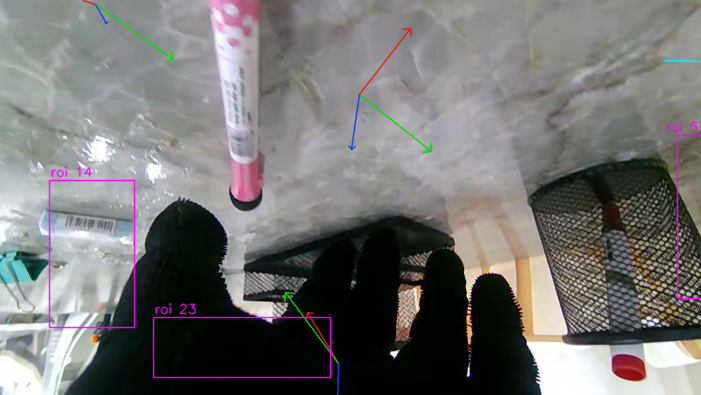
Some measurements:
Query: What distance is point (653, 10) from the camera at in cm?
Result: About 9.6 cm.
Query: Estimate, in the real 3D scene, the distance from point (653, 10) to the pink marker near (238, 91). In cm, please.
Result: About 13.0 cm.
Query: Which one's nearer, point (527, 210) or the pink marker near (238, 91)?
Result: The pink marker near (238, 91).
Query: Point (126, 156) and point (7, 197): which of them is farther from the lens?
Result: Point (7, 197).
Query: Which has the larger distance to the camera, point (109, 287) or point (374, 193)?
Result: Point (109, 287).
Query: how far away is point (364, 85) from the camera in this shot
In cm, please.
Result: About 11.8 cm.
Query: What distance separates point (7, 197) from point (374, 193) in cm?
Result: About 21.2 cm.
